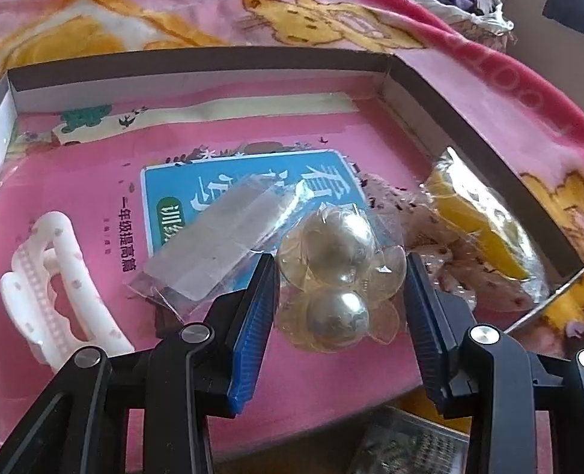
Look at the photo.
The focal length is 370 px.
The camera's distance to the spot at pixel <124, 371> comes out to eight centimetres.
The camera's distance to the spot at pixel <122, 264> comes out to sixteen centimetres.
The camera's distance to the spot at pixel <280, 149> comes out to twenty-two centimetres.
The camera's distance to the spot at pixel <347, 457> comes out to thirteen centimetres.
